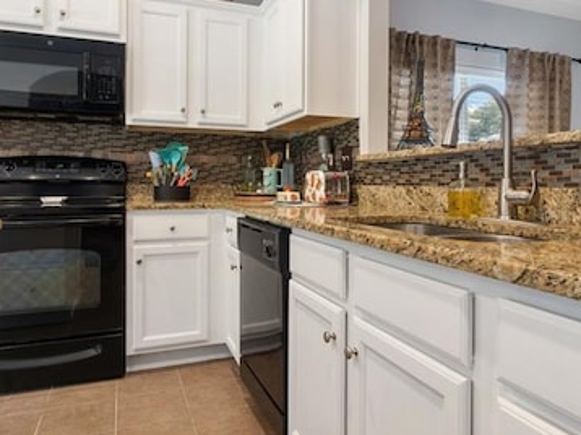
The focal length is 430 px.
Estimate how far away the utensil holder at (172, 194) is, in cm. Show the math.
Edge pixels: (153, 193), (191, 193)
Physical span ≈ 23.2 cm
Span in pixels = 191 - 153 = 38 px
Distance from the camera = focal length * physical span / span in pixels = 430 * 23.2 / 38 = 262.5 cm
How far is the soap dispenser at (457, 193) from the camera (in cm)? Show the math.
Edge pixels: (459, 161), (454, 216)
Physical span ≈ 19.5 cm
Span in pixels = sqrt((459 - 454)^2 + (216 - 161)^2) = 55 px
Distance from the camera = focal length * physical span / span in pixels = 430 * 19.5 / 55 = 152.5 cm
